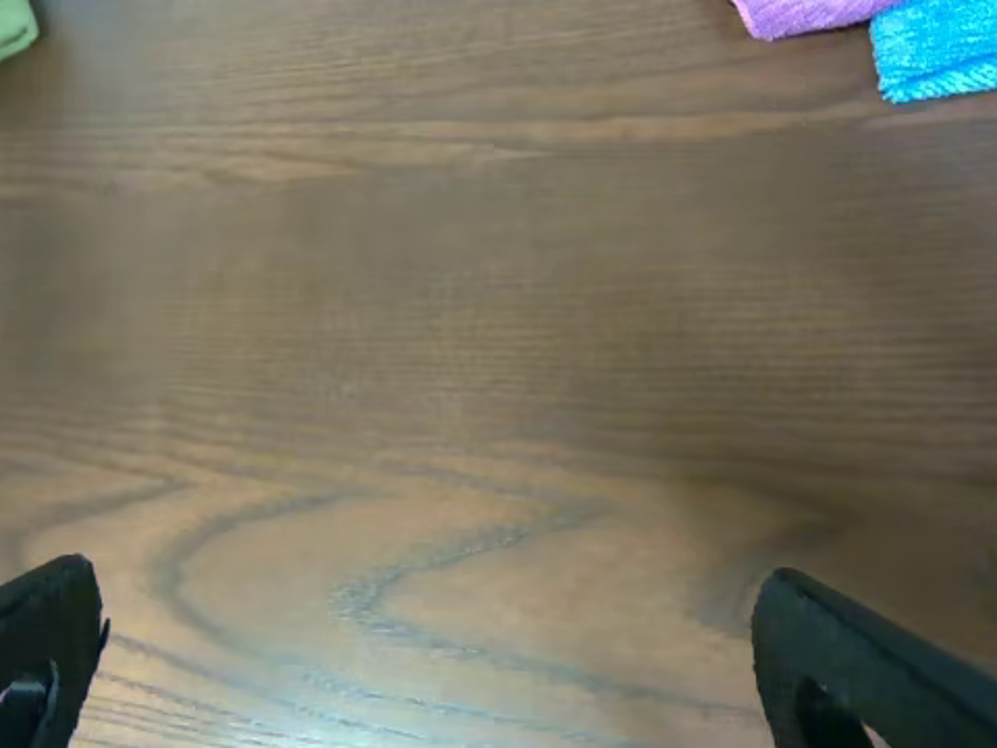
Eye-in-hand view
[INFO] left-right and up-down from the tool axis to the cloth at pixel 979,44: right by 23 centimetres; up by 8 centimetres
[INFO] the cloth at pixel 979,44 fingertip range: 34 centimetres
